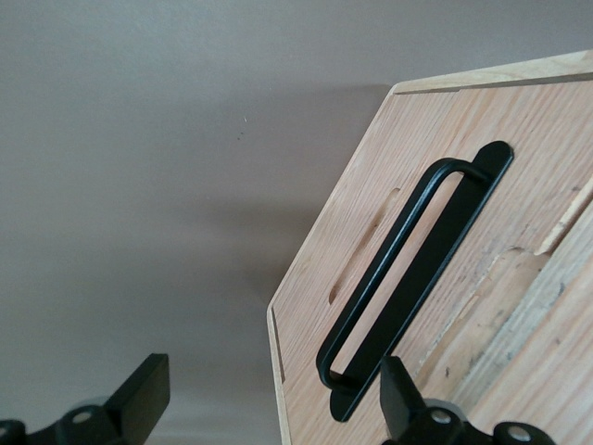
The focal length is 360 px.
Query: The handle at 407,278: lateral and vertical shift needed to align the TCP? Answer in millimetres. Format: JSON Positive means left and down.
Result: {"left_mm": -83, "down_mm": -7}
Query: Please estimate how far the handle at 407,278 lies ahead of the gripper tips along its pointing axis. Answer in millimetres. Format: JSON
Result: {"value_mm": 74}
